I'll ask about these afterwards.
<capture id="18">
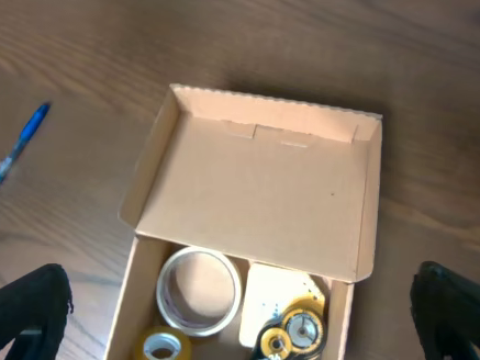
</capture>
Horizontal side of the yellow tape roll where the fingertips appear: right
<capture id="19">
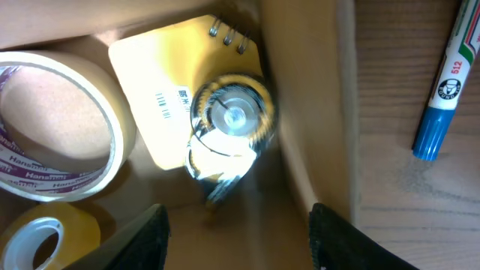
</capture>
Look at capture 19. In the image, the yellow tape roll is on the left.
